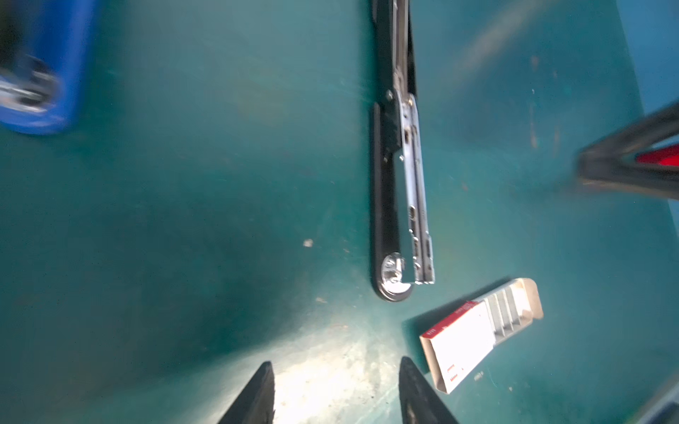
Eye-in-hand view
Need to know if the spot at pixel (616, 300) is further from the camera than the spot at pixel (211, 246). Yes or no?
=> yes
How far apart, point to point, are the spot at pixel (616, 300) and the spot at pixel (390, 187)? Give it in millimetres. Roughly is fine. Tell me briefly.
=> Just about 363 millimetres.
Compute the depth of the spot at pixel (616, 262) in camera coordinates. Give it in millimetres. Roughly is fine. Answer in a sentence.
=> It's roughly 318 millimetres from the lens.
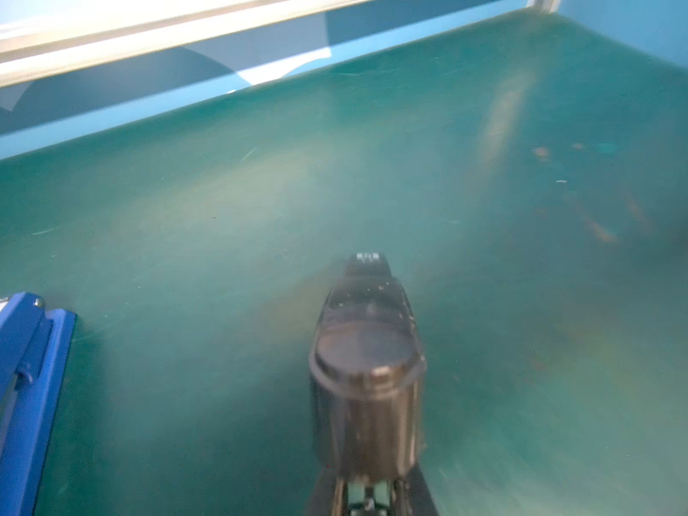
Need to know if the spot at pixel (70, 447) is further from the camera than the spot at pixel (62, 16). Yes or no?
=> no
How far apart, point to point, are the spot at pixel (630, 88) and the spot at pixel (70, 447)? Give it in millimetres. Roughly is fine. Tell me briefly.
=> Just about 601 millimetres.
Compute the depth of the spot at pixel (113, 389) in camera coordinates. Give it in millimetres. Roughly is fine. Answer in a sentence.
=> It's roughly 184 millimetres from the lens.
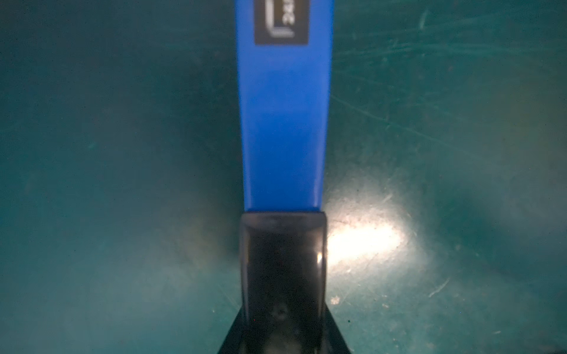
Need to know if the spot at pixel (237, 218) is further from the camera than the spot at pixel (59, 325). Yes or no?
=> no
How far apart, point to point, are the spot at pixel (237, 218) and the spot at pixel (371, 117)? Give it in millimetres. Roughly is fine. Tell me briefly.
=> Just about 80 millimetres.
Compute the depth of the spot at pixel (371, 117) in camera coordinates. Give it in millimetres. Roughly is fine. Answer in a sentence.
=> It's roughly 89 millimetres from the lens.
